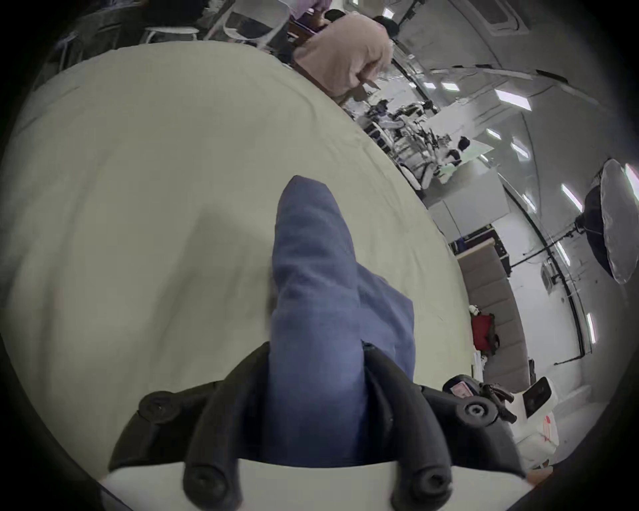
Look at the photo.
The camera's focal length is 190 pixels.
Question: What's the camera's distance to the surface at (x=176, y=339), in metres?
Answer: 0.082 m

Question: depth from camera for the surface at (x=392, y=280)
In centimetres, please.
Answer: 27.4 cm

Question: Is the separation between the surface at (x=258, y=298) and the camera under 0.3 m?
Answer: Yep

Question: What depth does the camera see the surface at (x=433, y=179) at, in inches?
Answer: 121.3 in

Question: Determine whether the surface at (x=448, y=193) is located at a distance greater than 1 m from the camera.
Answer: Yep

